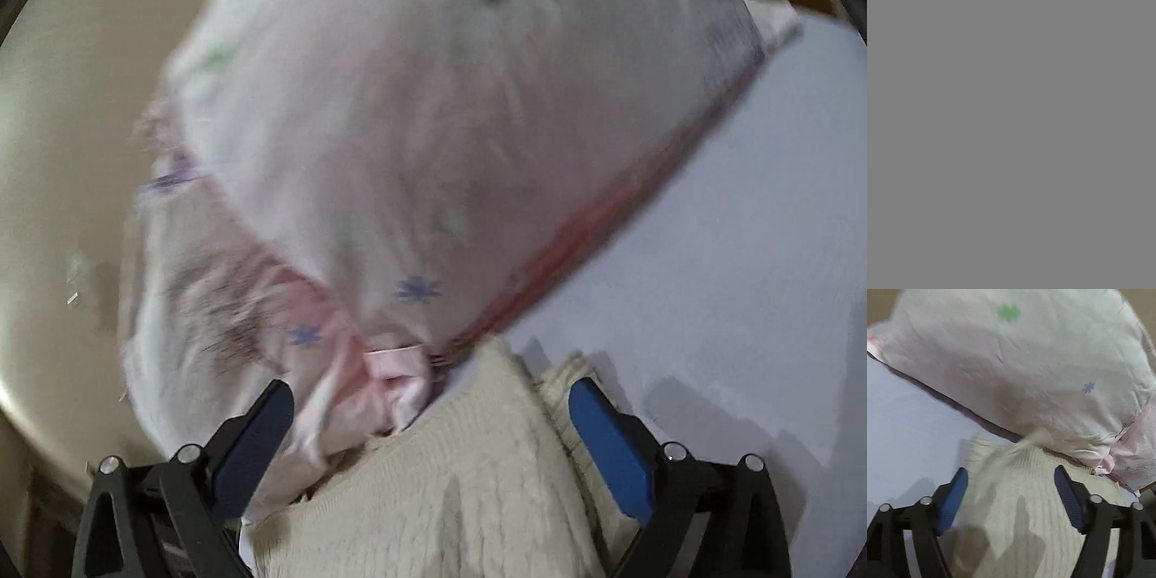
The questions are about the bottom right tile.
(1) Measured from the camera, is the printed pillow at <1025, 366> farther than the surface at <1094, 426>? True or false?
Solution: False.
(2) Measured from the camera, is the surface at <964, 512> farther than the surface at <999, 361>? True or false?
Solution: False.
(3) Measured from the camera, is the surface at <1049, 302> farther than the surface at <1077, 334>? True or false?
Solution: False.
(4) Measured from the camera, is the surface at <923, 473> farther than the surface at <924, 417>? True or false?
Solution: False.
